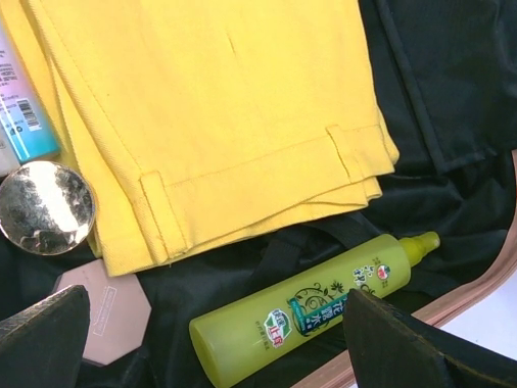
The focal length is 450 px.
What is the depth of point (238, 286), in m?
0.31
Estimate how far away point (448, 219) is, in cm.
37.1
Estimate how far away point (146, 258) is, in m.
0.28
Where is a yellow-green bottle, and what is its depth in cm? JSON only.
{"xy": [307, 311], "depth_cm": 29.1}
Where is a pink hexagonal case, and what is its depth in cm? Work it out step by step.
Location: (115, 318)
Edge pixels: (87, 264), (126, 354)
Span in the image = √((126 − 87)² + (354 − 264)²) = 98 px
True span ≈ 6.3 cm
Distance = focal length × true span / span in the image = 450 × 6.3 / 98 = 28.9 cm
